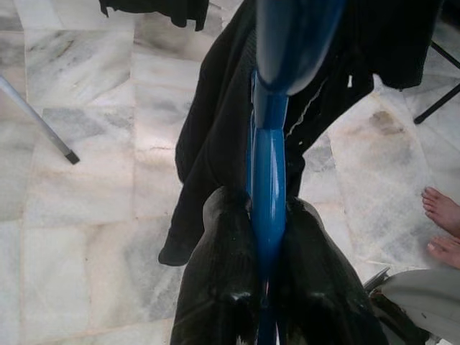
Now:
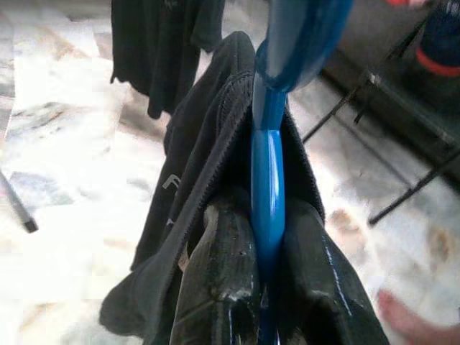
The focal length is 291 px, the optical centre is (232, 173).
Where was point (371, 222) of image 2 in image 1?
[417, 120]
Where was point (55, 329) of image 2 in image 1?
[115, 244]
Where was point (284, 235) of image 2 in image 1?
on the gripper
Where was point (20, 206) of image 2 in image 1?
[58, 140]
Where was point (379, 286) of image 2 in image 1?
[425, 184]
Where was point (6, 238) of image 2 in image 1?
[54, 170]
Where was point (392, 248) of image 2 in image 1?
[441, 145]
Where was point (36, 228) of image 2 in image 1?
[77, 160]
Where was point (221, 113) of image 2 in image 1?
moved
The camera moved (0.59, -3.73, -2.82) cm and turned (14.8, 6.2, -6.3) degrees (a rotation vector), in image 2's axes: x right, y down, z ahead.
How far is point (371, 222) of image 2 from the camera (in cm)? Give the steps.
In image 1: (417, 120)
Lens distortion: small
With the camera's turn undone = (417, 120) rotated by (-14.8, -6.2, 6.3) degrees = (375, 214)
Shift in y = 214 - 222 = -8 px, too small to triangulate
Estimated depth ≈ 111.2 cm
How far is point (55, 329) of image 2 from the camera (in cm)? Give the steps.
In image 1: (115, 244)
Lens distortion: small
With the camera's turn undone = (115, 244) rotated by (-14.8, -6.2, 6.3) degrees = (49, 320)
Shift in y = 320 - 329 = -9 px, too small to triangulate
Estimated depth ≈ 66.6 cm
